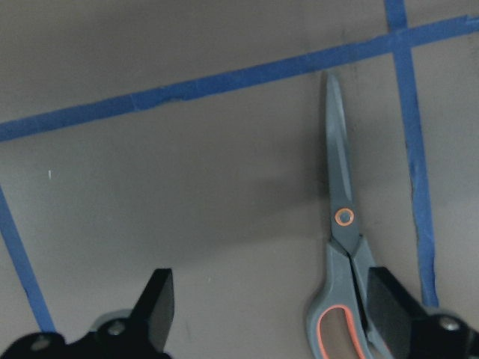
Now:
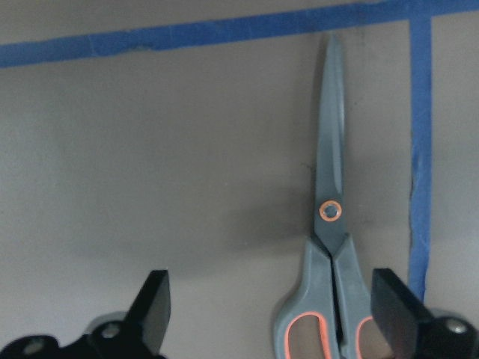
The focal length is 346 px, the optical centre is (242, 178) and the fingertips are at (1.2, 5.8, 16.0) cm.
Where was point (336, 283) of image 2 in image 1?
[356, 278]
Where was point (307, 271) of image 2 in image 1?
[330, 269]
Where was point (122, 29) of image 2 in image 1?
[157, 87]
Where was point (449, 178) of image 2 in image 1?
[443, 178]
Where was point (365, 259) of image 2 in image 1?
[379, 254]
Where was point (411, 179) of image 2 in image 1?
[410, 182]
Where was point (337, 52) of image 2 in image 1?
[336, 86]
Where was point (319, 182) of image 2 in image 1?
[332, 194]
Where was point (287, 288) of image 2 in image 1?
[314, 286]
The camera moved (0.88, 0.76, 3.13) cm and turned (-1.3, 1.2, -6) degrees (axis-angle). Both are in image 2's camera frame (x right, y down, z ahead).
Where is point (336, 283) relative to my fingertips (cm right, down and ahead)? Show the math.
In image 1: (356, 278)
Lens distortion: small
With the camera's turn undone = (356, 278) rotated by (1.3, -1.2, 6) degrees = (337, 280)
Disparity in y = 280 - 283 = -3 px, too small to triangulate
Estimated depth ≈ 17.7 cm
Right of the camera = (x - centre x) * depth / focal length = (336 - 242) * 17.7 / 346 = 4.8 cm
Down from the camera = (y - centre y) * depth / focal length = (283 - 178) * 17.7 / 346 = 5.4 cm
Offset = (right, down, depth) - fingertips = (4.8, 5.4, 17.7) - (1.2, 5.8, 16.0) = (3.6, -0.4, 1.7) cm
Is that point where the fingertips would close? no
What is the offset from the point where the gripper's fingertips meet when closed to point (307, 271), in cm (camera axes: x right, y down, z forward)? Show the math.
In image 1: (330, 269)
Lens distortion: small
With the camera's turn undone = (330, 269) rotated by (1.3, -1.2, 6) degrees = (312, 268)
Disparity in x = 312 - 307 = 5 px, too small to triangulate
Estimated depth ≈ 17.4 cm
Right of the camera = (x - centre x) * depth / focal length = (307 - 242) * 17.4 / 346 = 3.3 cm
Down from the camera = (y - centre y) * depth / focal length = (271 - 178) * 17.4 / 346 = 4.7 cm
Offset = (right, down, depth) - fingertips = (3.3, 4.7, 17.4) - (1.2, 5.8, 16.0) = (2.1, -1.1, 1.4) cm
Is that point where the fingertips would close? maybe
